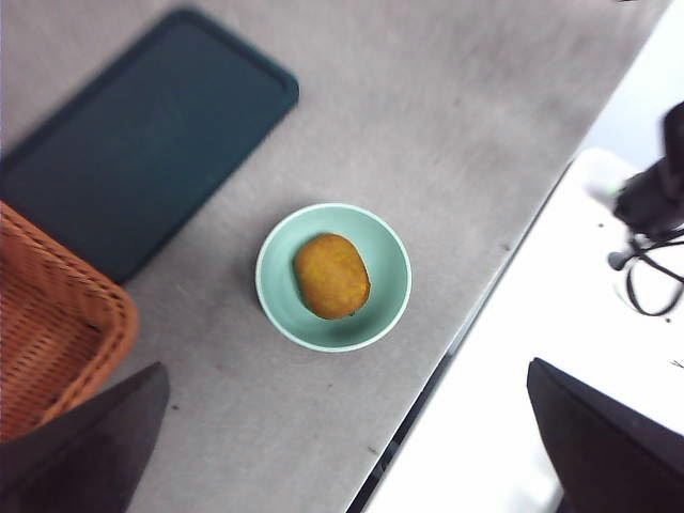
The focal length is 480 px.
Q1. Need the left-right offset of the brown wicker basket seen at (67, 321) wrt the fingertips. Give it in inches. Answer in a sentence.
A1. The side-to-side move that centers the gripper on the brown wicker basket seen at (67, 321) is 8.8 inches left.

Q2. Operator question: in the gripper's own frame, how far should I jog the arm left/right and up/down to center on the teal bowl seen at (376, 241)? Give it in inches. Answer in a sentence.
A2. Aligning the claw with the teal bowl seen at (376, 241) in the gripper's frame takes 0.8 inches right and 2.4 inches down.

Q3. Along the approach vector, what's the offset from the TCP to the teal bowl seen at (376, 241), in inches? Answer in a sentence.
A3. Depth-wise, along the approach, the teal bowl seen at (376, 241) lies in front of the fingers by 11.2 inches.

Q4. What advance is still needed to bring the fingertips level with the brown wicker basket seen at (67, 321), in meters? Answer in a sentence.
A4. Only counting the approach direction, the brown wicker basket seen at (67, 321) is forward of the fingertip plane by 0.239 meters.

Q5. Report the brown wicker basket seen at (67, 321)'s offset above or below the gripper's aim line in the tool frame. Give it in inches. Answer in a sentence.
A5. In the gripper frame, the vertical correction needed to align with the brown wicker basket seen at (67, 321) is 4.4 inches down.

